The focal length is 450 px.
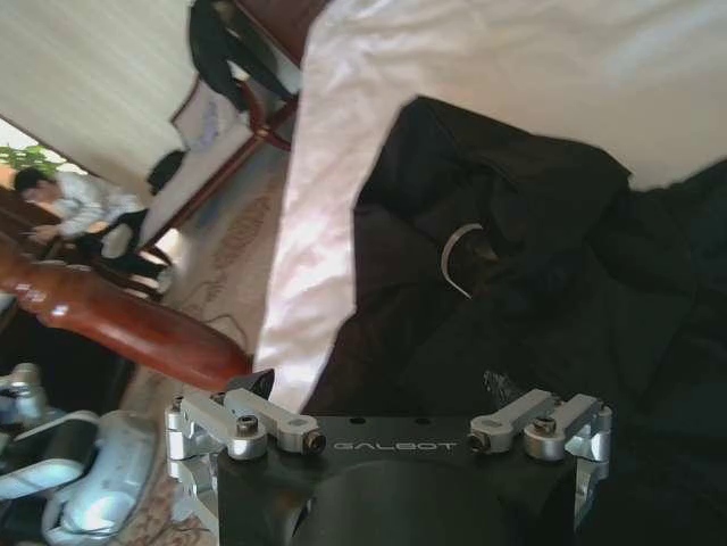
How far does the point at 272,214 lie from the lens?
2656 mm

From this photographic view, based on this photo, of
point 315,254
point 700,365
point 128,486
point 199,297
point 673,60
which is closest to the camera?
point 700,365

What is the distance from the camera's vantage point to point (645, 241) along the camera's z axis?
0.865 ft

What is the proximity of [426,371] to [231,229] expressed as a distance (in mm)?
2943

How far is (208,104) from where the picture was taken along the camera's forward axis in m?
3.144

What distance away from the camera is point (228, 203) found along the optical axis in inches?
136.18

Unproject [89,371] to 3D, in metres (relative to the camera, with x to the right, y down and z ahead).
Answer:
(-1.650, 0.577, 2.696)

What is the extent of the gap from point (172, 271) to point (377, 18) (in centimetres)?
303.8

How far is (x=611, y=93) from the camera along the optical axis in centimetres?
37.9

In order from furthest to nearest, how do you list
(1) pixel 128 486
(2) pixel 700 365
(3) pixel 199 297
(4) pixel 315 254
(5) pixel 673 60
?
(3) pixel 199 297 → (1) pixel 128 486 → (4) pixel 315 254 → (5) pixel 673 60 → (2) pixel 700 365

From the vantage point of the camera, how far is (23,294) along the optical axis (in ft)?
1.882

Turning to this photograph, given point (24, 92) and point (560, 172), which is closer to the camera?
point (560, 172)

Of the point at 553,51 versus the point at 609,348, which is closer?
the point at 609,348

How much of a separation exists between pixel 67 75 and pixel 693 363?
13.824 ft

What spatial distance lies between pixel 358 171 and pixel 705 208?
16.96 inches

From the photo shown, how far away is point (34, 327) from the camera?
2575 mm

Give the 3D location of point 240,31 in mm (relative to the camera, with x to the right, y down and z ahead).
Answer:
(-702, -1449, 2605)

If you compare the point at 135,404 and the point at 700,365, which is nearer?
the point at 700,365

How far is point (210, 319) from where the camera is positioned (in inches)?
97.84

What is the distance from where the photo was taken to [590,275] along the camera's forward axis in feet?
0.904

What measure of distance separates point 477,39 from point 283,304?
0.431 m

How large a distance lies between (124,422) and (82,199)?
1.861 m

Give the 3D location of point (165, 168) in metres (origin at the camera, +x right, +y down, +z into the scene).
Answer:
(-1.609, -0.895, 3.672)
